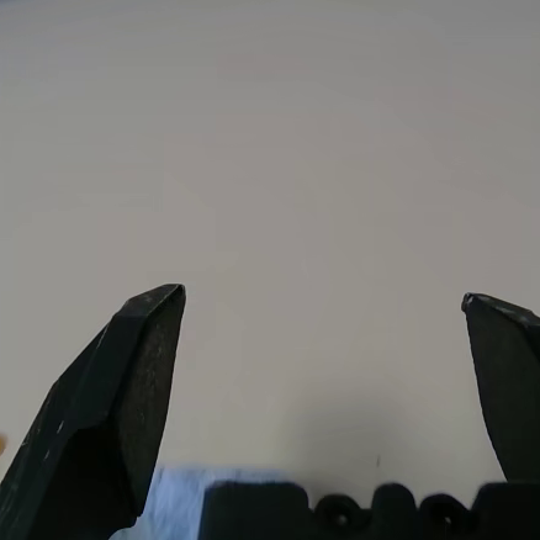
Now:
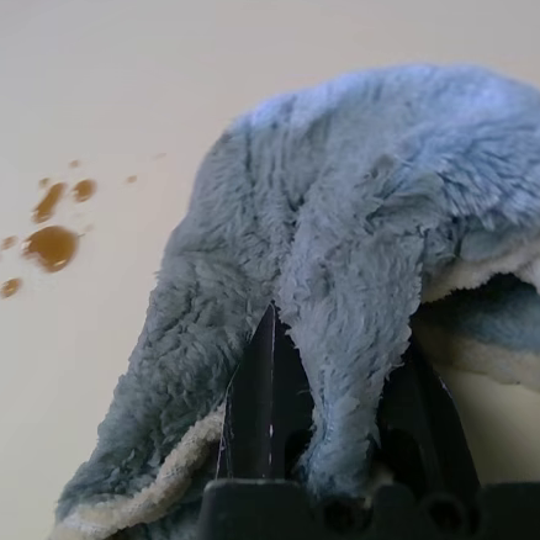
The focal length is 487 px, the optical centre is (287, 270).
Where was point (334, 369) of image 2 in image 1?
out of view
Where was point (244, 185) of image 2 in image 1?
out of view
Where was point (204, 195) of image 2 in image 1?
out of view
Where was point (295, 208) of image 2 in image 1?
out of view
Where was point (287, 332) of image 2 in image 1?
out of view
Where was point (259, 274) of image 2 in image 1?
out of view
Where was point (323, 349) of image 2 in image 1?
out of view
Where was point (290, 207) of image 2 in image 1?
out of view
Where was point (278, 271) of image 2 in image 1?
out of view
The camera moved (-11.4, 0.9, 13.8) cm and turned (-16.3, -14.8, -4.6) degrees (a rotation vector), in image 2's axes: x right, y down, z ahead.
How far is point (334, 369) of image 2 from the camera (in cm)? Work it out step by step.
Match in image 1: out of view, so can't triangulate
Depth by eye ≈ 8.4 cm
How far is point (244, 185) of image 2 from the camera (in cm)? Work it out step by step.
Match in image 1: out of view, so can't triangulate
Depth by eye ≈ 11.4 cm
